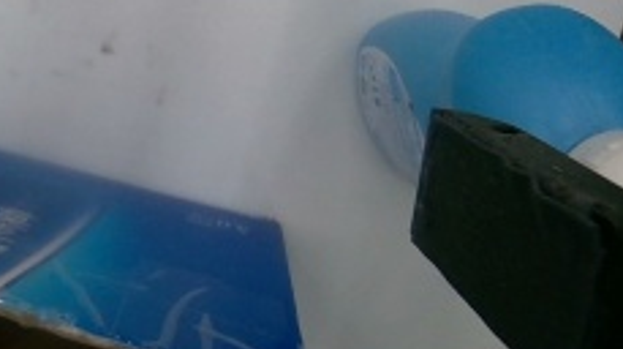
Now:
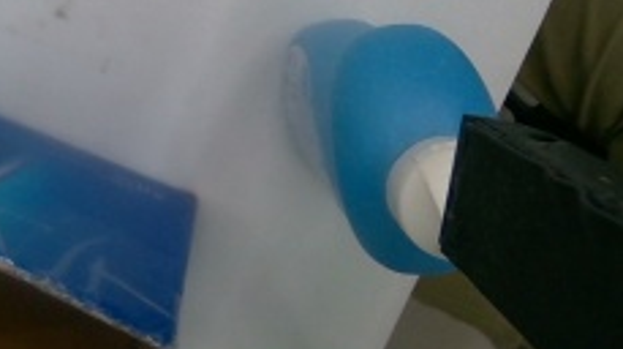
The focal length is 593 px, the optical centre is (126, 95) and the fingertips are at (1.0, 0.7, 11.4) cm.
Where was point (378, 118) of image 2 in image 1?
[519, 116]
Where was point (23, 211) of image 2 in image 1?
[108, 272]
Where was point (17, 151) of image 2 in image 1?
[84, 202]
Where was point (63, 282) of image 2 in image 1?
out of view
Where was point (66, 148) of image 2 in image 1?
[133, 190]
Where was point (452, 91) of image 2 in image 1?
[608, 75]
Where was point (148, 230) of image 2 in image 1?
[242, 271]
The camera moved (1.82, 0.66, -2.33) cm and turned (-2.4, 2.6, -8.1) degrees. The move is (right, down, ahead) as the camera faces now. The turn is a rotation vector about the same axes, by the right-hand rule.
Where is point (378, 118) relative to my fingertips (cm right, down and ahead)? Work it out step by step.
Same point in image 1: (519, 116)
Lens distortion: small
With the camera's turn undone = (519, 116) rotated by (2.4, -2.6, 8.1) degrees = (476, 143)
Disparity in x = 476 - 378 = 98 px
Pixels from centre = 476 - 126 = 350 px
Depth = (focal length * move right - pixels from centre * move ahead) / disparity = (593 * 1.82 - 350 * (-2.33)) / 98 = (1079.26 - (-815.5)) / 98 = 1894.76 / 98 = 19.3 cm
Right of the camera = (x - centre x) * depth / focal length = (378 - 126) * 19.3 / 593 = 8.2 cm
Down from the camera = (y - centre y) * depth / focal length = (118 - 95) * 19.3 / 593 = 0.7 cm
Offset = (right, down, depth) - fingertips = (8.2, 0.7, 19.3) - (1.0, 0.7, 11.4) = (7.2, 0.0, 7.9) cm
Between the fingers? no
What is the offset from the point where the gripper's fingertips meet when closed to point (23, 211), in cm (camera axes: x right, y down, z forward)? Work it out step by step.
Same point in image 1: (108, 272)
Lens distortion: small
With the camera's turn undone = (108, 272) rotated by (2.4, -2.6, 8.1) degrees = (59, 240)
Disparity in x = 59 - 23 = 36 px
Pixels from centre = 59 - 126 = -67 px
Depth = (focal length * move right - pixels from centre * move ahead) / disparity = (593 * 1.82 - (-67) * (-2.33)) / 36 = (1079.26 - 156.11) / 36 = 923.15 / 36 = 25.6 cm
Right of the camera = (x - centre x) * depth / focal length = (23 - 126) * 25.6 / 593 = -4.4 cm
Down from the camera = (y - centre y) * depth / focal length = (211 - 95) * 25.6 / 593 = 5.0 cm
Offset = (right, down, depth) - fingertips = (-4.4, 5.0, 25.6) - (1.0, 0.7, 11.4) = (-5.4, 4.3, 14.2) cm
Between the fingers? no
